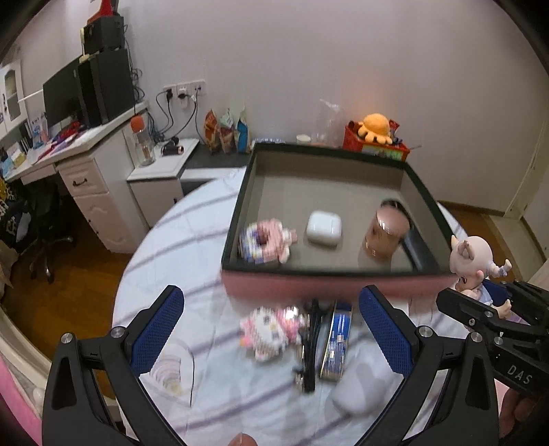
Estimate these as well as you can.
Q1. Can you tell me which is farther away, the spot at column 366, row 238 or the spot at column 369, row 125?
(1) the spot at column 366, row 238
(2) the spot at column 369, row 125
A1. 2

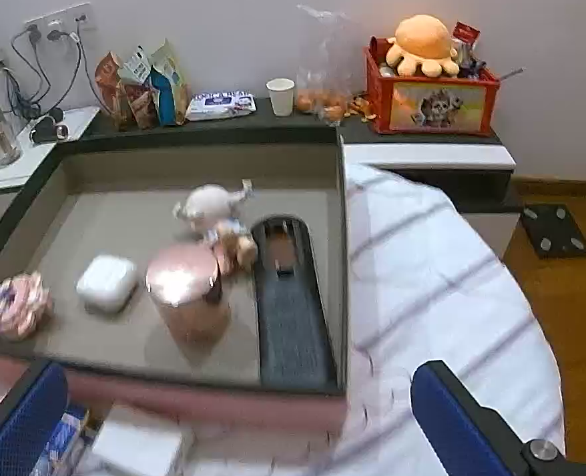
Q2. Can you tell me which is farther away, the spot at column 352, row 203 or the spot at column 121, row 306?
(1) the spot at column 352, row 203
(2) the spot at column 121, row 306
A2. 1

